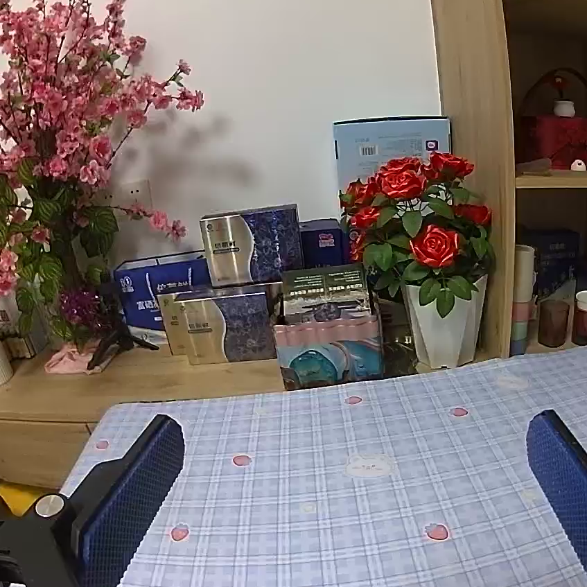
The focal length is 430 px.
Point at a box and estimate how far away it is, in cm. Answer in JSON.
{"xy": [249, 247], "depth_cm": 90.1}
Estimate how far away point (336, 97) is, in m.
0.963
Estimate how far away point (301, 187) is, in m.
1.032
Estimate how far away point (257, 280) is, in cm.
93.2
